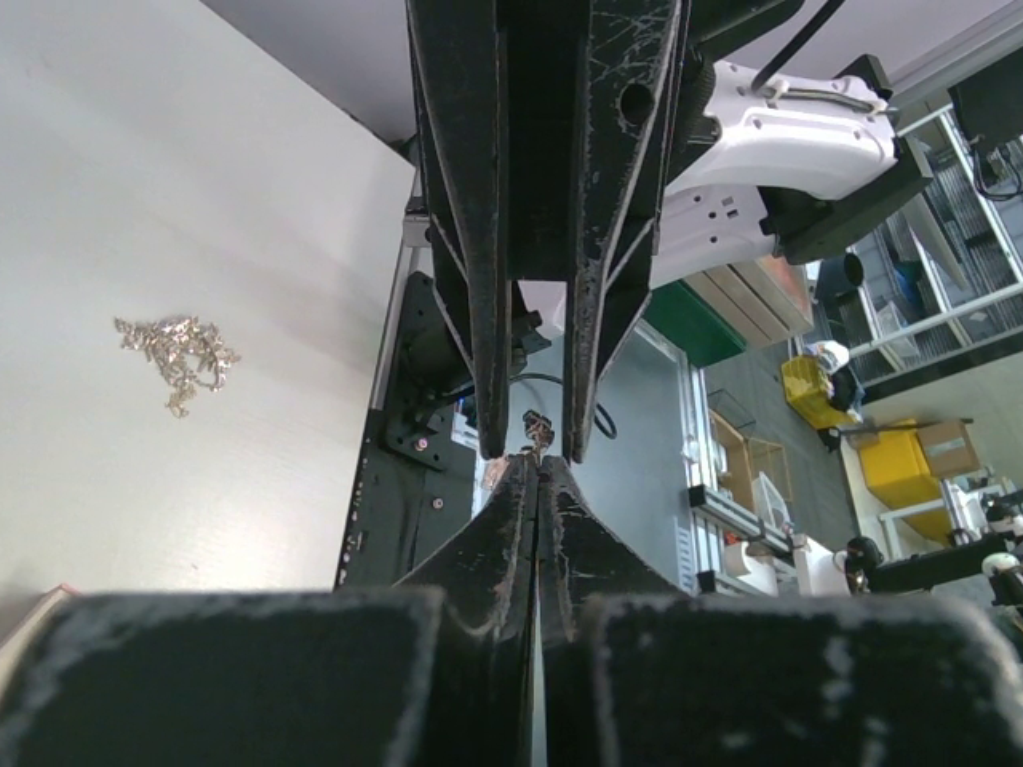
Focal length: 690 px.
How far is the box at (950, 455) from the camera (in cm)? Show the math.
True span ≈ 33.2 cm
Opposite edges: (940, 423), (957, 475)
Span in pixels = √((957 - 940)² + (475 - 423)²) = 55 px
Depth = focal length × true span / span in pixels = 690 × 33.2 / 55 = 416.5 cm
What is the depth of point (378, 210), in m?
0.691
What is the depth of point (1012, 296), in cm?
379.5
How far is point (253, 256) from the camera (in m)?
0.557
